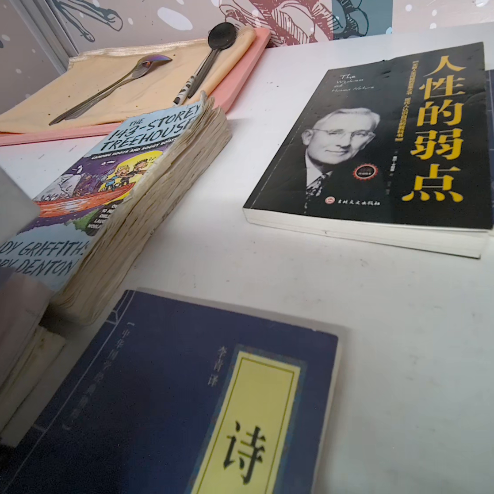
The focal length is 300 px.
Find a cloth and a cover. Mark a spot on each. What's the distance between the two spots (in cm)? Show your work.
Cloth: at (95, 69), depth ~ 51.0 cm
Cover: at (384, 155), depth ~ 19.2 cm
Difference across the image ~ 45.6 cm
Depth difference = 51.0 - 19.2 = 31.8 cm
Distance = sqrt(difference across the image**2 + depth difference**2) = sqrt(45.6**2 + 31.8**2) = 55.6 cm
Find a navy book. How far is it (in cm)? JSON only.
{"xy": [189, 406], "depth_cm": 12.1}
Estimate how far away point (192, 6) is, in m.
0.451
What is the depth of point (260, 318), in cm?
13.9
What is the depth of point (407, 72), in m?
0.265
